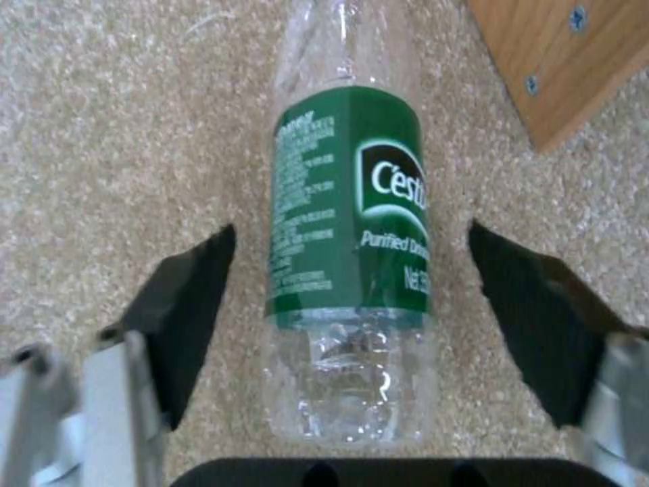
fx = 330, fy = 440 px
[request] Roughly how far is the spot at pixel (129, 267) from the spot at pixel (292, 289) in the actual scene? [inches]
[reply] 4.5
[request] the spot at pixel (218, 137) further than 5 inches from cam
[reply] Yep.
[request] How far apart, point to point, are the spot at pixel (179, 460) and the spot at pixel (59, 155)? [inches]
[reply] 5.6
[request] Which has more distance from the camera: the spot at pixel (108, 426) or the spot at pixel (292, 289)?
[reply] spot at pixel (292, 289)
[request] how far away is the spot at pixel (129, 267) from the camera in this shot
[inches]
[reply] 6.8
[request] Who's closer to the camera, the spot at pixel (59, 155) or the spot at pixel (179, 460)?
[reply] spot at pixel (179, 460)
